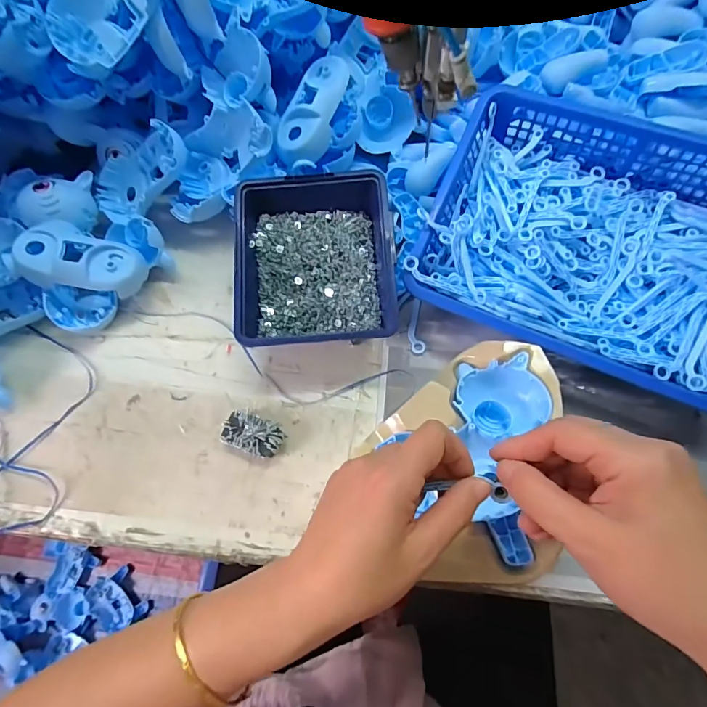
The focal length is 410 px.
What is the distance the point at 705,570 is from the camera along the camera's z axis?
0.183 m

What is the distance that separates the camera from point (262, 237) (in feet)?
1.338

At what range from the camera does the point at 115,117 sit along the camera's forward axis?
484 millimetres

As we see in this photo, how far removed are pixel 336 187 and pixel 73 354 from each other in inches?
12.44

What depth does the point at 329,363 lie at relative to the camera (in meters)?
0.401

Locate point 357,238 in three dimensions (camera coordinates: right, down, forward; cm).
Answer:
(0.4, -11.5, 41.2)

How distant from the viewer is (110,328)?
1.407 feet

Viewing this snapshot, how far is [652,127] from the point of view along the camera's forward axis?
13.93 inches

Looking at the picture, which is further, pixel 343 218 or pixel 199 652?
pixel 343 218

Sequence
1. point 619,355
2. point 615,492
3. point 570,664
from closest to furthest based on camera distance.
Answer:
1. point 615,492
2. point 619,355
3. point 570,664

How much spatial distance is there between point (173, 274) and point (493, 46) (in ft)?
1.405

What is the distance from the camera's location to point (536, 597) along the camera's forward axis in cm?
31.7

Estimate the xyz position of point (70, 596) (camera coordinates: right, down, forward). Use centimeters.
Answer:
(-63.8, 54.8, 92.9)

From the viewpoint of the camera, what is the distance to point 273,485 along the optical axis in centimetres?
36.1

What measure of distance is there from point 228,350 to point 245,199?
0.148 meters

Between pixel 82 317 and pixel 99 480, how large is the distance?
0.169 meters

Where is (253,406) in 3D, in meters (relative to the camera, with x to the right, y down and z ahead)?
(-0.094, 0.050, 0.389)

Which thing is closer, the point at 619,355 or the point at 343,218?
the point at 619,355

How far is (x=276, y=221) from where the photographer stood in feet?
1.354

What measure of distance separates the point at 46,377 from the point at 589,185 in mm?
563

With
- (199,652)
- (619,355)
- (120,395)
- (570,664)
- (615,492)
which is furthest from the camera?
(570,664)

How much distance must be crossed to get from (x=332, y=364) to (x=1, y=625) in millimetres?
1090

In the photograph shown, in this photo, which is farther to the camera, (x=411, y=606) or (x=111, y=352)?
(x=411, y=606)
